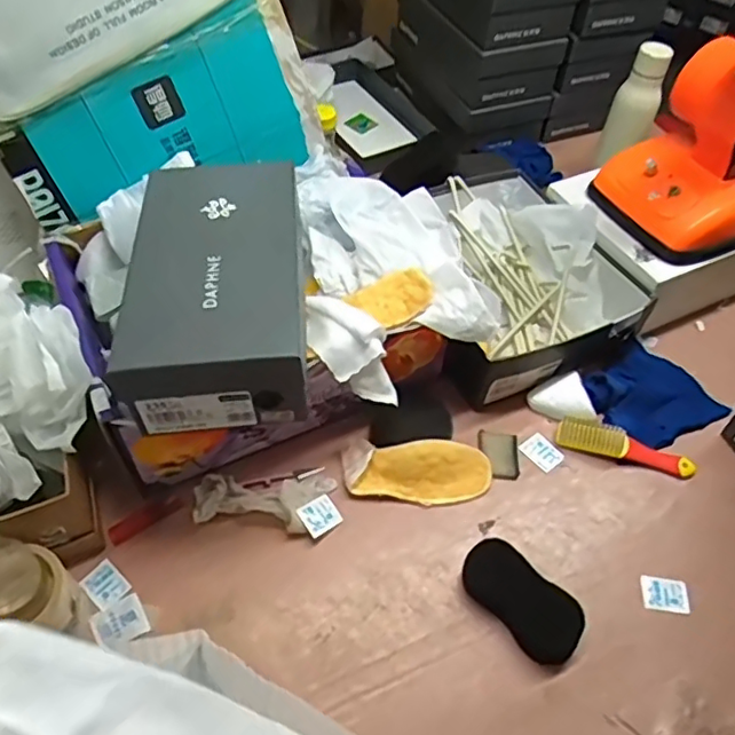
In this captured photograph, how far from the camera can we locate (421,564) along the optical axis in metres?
0.702

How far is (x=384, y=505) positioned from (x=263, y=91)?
515mm

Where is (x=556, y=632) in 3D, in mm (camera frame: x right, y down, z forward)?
(184, 257, 646)

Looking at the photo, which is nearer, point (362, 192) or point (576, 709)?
point (576, 709)

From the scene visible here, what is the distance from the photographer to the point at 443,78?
113.9 cm

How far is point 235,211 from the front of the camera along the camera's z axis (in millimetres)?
682

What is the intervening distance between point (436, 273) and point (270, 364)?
265 mm

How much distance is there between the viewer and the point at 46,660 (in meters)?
0.268

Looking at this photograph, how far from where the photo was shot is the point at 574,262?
2.934 ft

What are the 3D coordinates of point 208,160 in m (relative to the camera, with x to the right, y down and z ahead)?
(-0.195, -0.255, 0.821)

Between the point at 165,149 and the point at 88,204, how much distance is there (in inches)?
4.37

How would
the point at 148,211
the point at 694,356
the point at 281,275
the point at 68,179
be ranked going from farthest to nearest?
the point at 694,356
the point at 68,179
the point at 148,211
the point at 281,275

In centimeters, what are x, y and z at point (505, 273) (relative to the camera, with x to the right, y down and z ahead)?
(18.8, -12.9, 90.8)

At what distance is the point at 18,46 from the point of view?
668 mm

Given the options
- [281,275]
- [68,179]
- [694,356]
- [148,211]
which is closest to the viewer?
[281,275]

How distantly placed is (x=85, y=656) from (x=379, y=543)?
46.0 centimetres

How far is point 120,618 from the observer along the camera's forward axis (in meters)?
0.656

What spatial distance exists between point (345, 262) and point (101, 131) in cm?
31.0

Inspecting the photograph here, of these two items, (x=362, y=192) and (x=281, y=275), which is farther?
(x=362, y=192)

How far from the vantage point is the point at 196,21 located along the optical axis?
0.743 meters

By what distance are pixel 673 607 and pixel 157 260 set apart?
61.9 cm

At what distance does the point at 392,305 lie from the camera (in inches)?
28.62
